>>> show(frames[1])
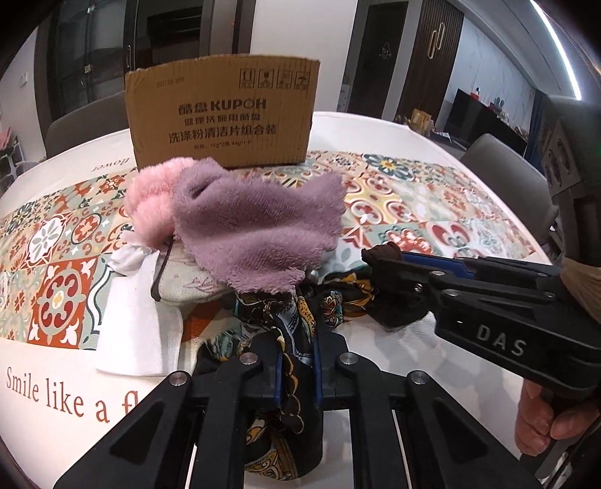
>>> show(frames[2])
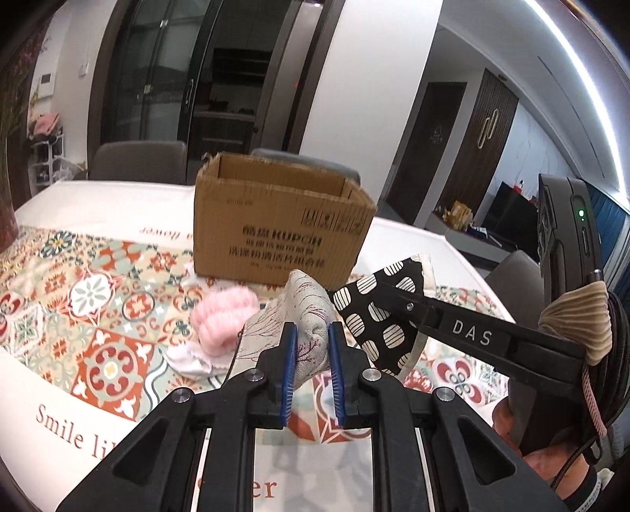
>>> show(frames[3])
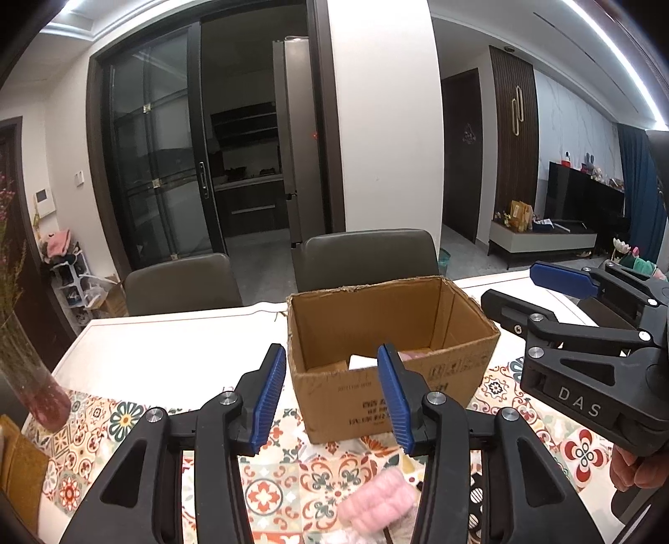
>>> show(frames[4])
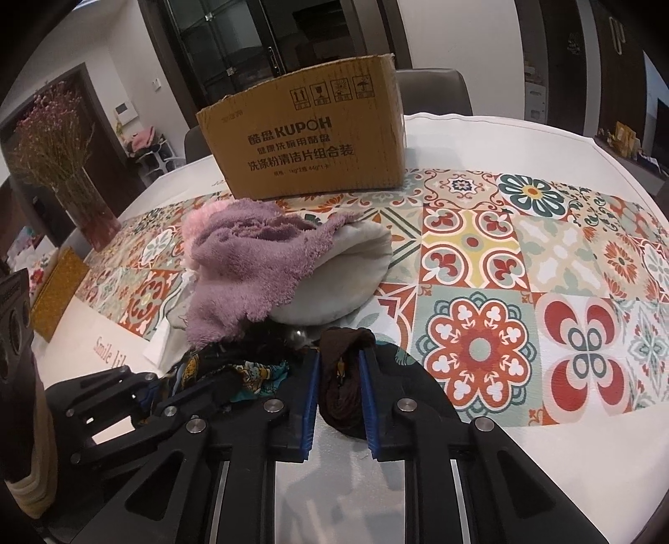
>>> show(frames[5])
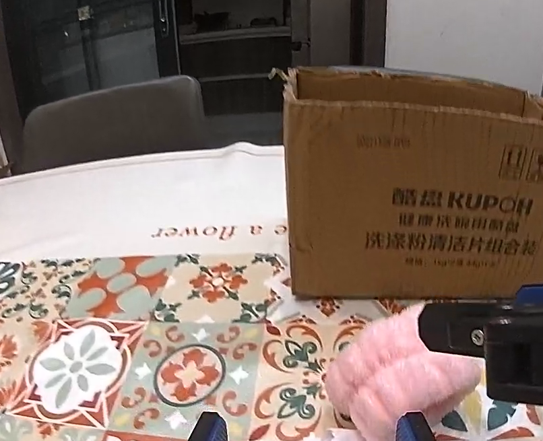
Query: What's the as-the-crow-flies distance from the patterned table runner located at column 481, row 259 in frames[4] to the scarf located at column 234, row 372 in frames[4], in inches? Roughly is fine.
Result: Around 8 in, point to point.
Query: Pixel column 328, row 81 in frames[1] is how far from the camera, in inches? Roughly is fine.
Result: Estimated at 45 in.
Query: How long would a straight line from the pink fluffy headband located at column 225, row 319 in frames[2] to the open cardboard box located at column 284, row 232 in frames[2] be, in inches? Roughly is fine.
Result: approx 5 in
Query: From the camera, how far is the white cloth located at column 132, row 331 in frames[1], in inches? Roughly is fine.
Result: It's roughly 5 in from the lens.
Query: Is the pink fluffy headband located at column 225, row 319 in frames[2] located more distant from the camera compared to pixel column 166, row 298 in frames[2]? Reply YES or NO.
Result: NO
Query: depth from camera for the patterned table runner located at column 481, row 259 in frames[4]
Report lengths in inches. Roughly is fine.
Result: 7 in or so.
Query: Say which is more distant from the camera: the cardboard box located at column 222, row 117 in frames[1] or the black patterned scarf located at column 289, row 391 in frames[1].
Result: The cardboard box is further.
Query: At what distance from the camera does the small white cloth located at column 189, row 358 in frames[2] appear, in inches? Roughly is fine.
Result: Estimated at 9 in.
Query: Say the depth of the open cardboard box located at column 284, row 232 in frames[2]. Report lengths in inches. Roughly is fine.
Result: 12 in from the camera.
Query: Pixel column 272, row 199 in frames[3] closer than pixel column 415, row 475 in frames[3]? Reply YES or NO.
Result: NO
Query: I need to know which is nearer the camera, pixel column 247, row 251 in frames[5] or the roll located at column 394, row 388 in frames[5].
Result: The roll located at column 394, row 388 in frames[5] sits closer.
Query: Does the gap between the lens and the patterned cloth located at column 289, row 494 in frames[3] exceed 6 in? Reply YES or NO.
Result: YES
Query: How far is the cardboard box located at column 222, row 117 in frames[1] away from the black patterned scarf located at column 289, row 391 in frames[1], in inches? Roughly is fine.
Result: ~11 in
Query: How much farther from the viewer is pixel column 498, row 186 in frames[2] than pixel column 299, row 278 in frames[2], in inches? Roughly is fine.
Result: Pixel column 498, row 186 in frames[2] is 84 in farther back.
